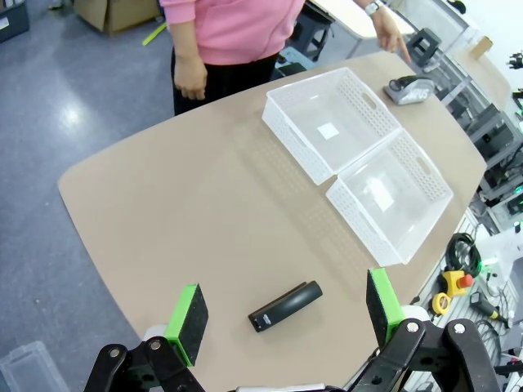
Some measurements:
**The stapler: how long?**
4.8 inches.

